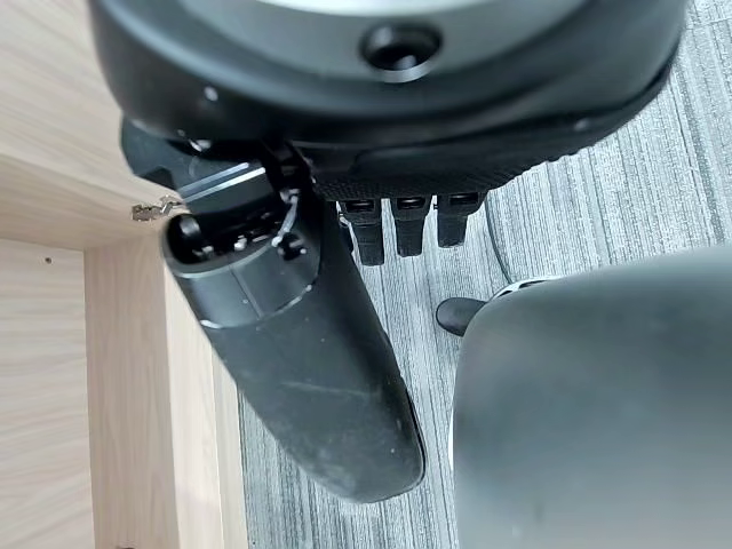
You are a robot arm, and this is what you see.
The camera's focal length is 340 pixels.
Question: Going by depth from the camera, is the surface at (636, 284) the nearer one relative to the surface at (28, 419)? True or false?
Answer: True

Question: What's the depth to the surface at (605, 454)? Use a full sentence.
Answer: In camera coordinates, the surface at (605, 454) has a depth of 6.0 cm.

Question: Measure the straight-line distance from the surface at (278, 289) to the surface at (605, 454). Use a full sentence.
Answer: The straight-line distance between the surface at (278, 289) and the surface at (605, 454) is 6.4 cm.

Question: hey which is further back, the surface at (278, 289) or the surface at (106, 464)
Use a full sentence.
Answer: Ranking the surface at (278, 289) and the surface at (106, 464) by depth, the farther comes out as the surface at (106, 464).

Question: how far away is the surface at (628, 276) from the surface at (636, 284)
Use a full sentence.
Answer: distance from the surface at (636, 284) to the surface at (628, 276) is roughly 0.3 cm

Question: How long would a straight line from the surface at (315, 232) to the surface at (28, 419) be? Use a full sentence.
Answer: The 3D distance between the surface at (315, 232) and the surface at (28, 419) comes to 75.9 cm.

